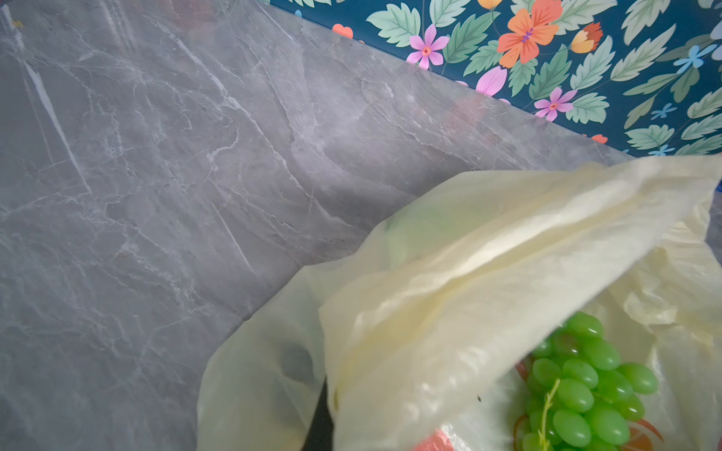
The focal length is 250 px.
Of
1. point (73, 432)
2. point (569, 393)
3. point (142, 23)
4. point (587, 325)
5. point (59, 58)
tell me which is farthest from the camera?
point (142, 23)

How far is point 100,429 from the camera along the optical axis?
0.435 feet

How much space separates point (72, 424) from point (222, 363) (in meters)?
0.072

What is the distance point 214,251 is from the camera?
0.610 ft

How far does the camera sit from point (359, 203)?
240 mm

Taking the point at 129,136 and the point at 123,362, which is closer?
the point at 123,362

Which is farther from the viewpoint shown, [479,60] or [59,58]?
[479,60]

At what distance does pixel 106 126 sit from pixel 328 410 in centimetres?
26.3

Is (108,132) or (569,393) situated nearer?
(569,393)

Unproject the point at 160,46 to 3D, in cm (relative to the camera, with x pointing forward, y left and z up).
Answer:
(25.5, 18.8, 17.3)

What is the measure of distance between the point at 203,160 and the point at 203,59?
0.124 m

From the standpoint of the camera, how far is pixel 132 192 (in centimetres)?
18.8

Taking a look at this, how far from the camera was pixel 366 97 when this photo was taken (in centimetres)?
31.2

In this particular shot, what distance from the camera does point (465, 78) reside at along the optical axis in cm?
41.9

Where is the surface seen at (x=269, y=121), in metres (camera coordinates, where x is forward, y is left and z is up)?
(0.252, 0.078, 0.100)

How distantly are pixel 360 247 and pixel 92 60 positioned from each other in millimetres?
287

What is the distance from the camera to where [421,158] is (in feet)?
0.960

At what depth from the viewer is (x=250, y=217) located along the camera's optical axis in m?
0.205

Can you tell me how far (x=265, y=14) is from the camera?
0.326 meters

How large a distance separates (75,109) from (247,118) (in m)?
0.130

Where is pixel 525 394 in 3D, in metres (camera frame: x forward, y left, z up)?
(0.206, -0.147, -0.127)

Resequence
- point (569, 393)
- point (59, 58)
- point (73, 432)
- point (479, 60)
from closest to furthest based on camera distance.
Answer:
point (73, 432) → point (569, 393) → point (59, 58) → point (479, 60)

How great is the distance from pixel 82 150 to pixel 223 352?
18.0 centimetres
